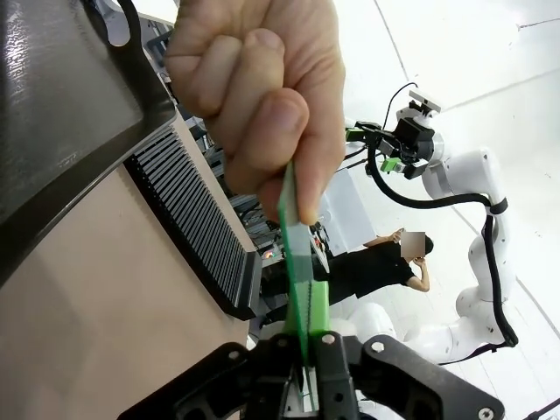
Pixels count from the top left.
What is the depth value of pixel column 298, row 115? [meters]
0.120 m
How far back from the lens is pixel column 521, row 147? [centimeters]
398.1 cm
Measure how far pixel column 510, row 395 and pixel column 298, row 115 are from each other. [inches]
123.8 in
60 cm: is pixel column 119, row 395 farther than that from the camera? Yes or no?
no
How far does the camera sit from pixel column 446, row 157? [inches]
24.1 in
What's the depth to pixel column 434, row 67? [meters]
3.605 m
